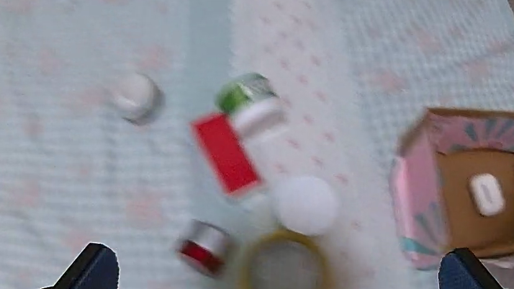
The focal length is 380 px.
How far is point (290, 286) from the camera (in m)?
0.413
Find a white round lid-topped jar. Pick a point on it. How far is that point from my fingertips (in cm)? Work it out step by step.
Where the fingertips would meet: pixel (280, 241), depth ≈ 13.1 cm
White round lid-topped jar: pixel (305, 204), depth ≈ 42.3 cm
Ahead = object depth - fingertip depth = 42.3 - 13.1 = 29.2 cm
Right of the fingertips ≈ 2.7 cm
Down from the fingertips ≈ 3.5 cm
Distance = sqrt(ahead^2 + right^2 + down^2) = sqrt(29.2^2 + 2.7^2 + 3.5^2) = 29.5 cm
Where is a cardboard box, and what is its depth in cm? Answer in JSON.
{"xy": [429, 158], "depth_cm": 40.1}
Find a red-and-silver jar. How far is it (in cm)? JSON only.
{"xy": [205, 248], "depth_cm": 37.9}
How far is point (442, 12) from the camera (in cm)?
64.2
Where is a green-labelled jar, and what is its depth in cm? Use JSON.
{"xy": [252, 103], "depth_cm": 44.3}
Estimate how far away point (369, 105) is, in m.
0.533
